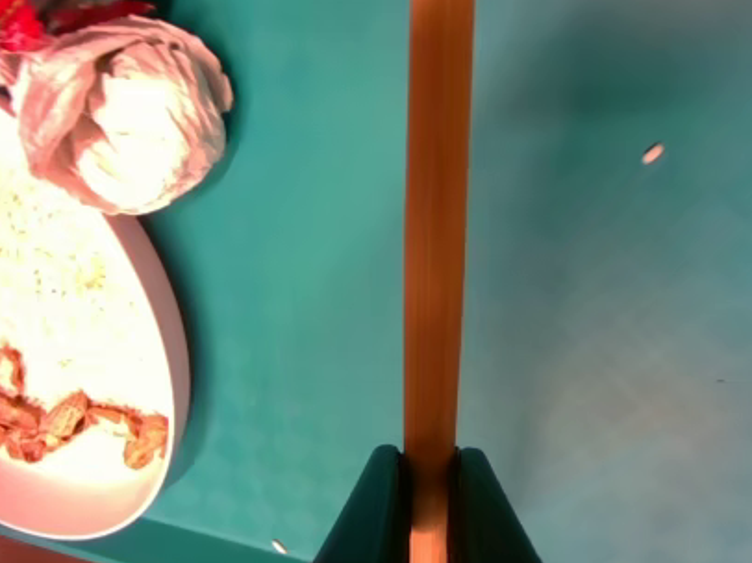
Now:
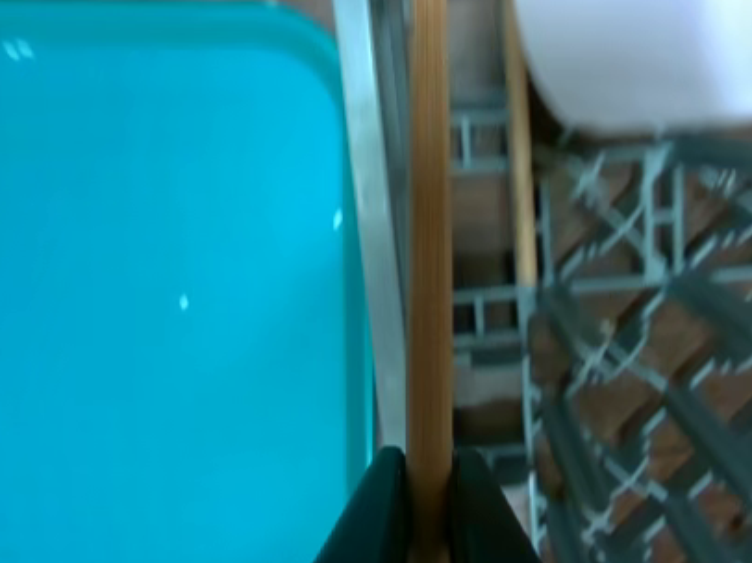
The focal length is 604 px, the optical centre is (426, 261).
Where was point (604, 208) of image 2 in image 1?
out of view
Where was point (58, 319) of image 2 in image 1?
hidden
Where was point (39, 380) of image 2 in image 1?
[377, 273]
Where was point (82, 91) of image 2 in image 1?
out of view
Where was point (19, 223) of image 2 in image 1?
[367, 13]
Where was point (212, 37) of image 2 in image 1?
out of view
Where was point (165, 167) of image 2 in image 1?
out of view
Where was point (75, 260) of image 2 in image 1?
hidden
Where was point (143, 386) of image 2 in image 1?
[539, 294]
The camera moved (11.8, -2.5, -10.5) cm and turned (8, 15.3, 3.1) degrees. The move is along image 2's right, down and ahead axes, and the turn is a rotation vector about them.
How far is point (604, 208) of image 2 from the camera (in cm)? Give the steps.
Match in image 1: out of view, so can't triangulate
Depth ≈ 23.9 cm
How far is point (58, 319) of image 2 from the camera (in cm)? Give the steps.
Match in image 1: hidden, so can't triangulate
Depth ≈ 27.1 cm
